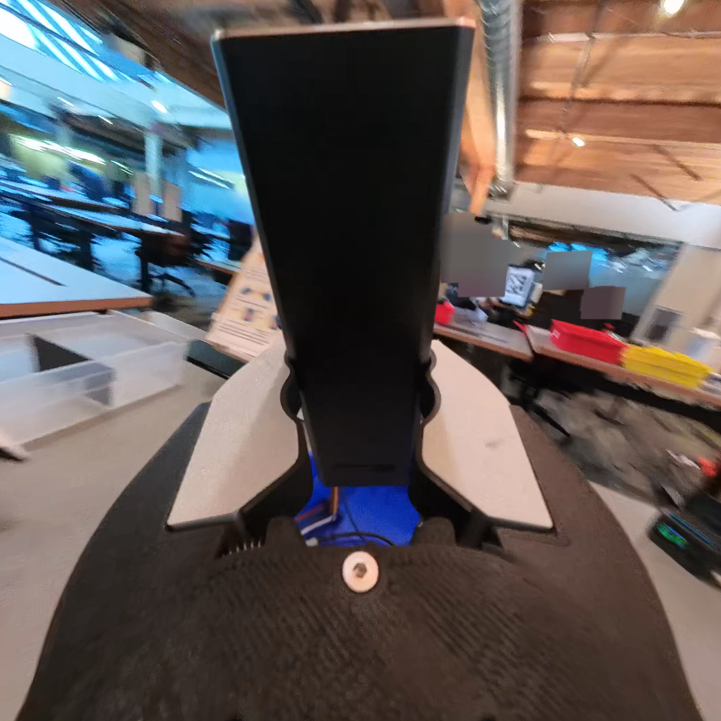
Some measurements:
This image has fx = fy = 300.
> Looking at this photo, is the surface at column 697, row 41 farther from the camera than the surface at column 148, row 517?
A: No B: Yes
B: Yes
> What depth does the camera see the surface at column 703, row 676 at? Report lengths in feet. Roughly is fine.
1 foot
> Which is closest to the camera between the surface at column 217, row 266 and the surface at column 25, row 35?
A: the surface at column 217, row 266 B: the surface at column 25, row 35
A: the surface at column 217, row 266
> How much distance separates the camera from the surface at column 33, row 330? Report lengths in feet. Roughly is fine.
2 feet
